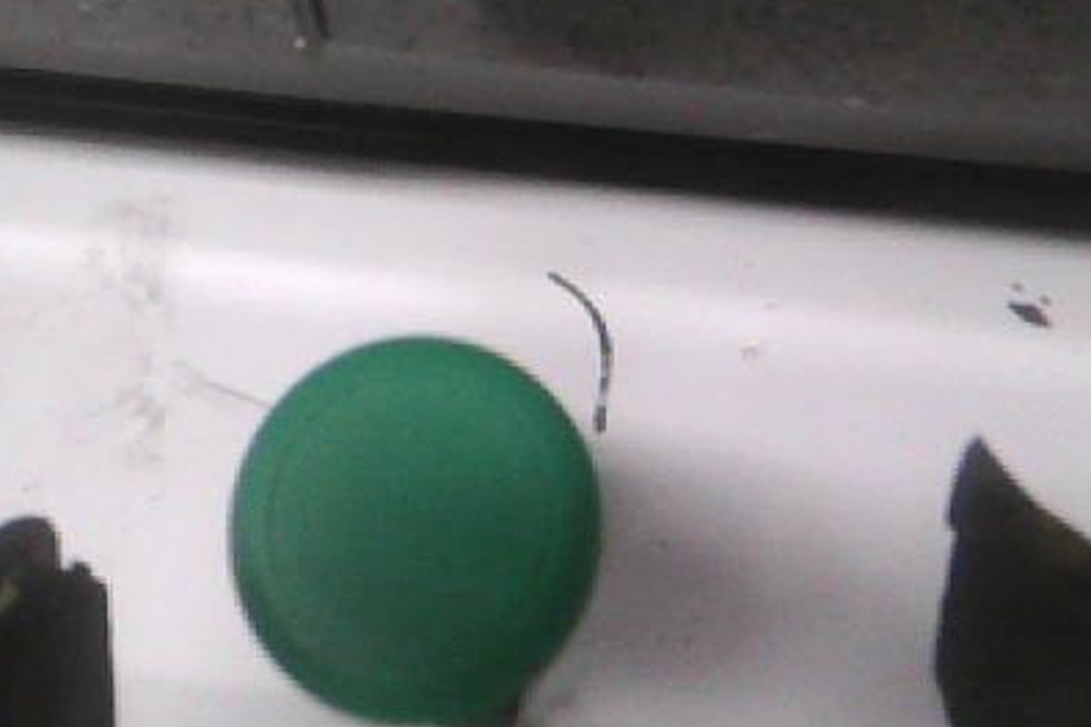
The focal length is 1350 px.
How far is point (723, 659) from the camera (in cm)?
20.0
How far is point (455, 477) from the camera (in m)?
0.14
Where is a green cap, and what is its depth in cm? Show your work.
Position in the image: (414, 532)
Edges: (328, 704), (502, 357)
Size in pixels = √((502 − 328)² + (704 − 357)²) = 388 px
Real size ≈ 3.9 cm
Distance from the camera = focal length × real size / size in pixels = 1350 × 3.9 / 388 = 13.6 cm
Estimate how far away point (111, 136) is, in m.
0.23
